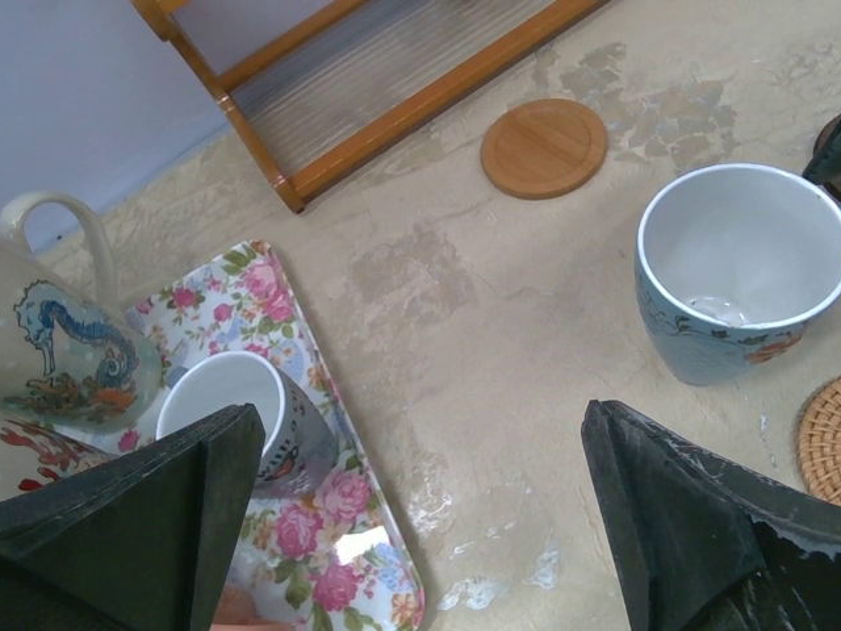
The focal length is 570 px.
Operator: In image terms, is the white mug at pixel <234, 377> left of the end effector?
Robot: yes
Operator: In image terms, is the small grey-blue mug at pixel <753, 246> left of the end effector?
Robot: no
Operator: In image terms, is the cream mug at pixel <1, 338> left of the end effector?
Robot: yes
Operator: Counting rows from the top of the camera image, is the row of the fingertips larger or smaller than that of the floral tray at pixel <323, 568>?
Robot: smaller
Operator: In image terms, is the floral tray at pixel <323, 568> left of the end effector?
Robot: yes
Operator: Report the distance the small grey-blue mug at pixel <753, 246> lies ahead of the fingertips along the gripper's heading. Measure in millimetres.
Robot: ~131 mm
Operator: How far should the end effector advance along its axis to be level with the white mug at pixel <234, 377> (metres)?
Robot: ~0.091 m
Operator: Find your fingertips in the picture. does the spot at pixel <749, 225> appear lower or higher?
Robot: higher
